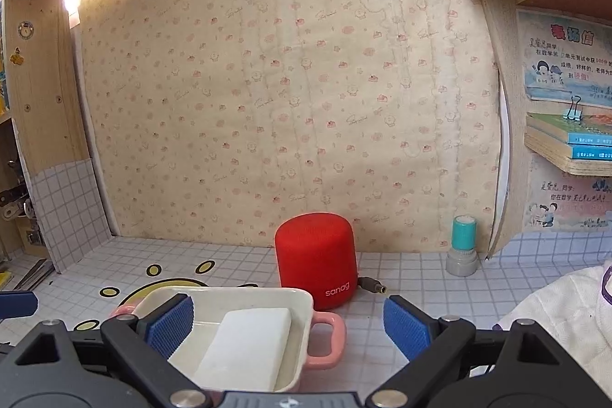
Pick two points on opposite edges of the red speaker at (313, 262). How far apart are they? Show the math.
Actual span ≈ 7.4 cm
Edge pixels: (277, 266), (356, 258)
Span in pixels = √((356 - 277)² + (266 - 258)²) = 79 px
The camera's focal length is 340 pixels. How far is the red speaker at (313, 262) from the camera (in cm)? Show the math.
Distance from the camera = focal length × actual span / span in pixels = 340 × 7.4 / 79 = 31.8 cm
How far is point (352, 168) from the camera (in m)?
0.383
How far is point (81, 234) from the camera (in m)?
0.483
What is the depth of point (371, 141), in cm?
36.4
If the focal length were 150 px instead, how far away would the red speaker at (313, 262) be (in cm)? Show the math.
Distance from the camera = focal length × actual span / span in pixels = 150 × 7.4 / 79 = 14.1 cm
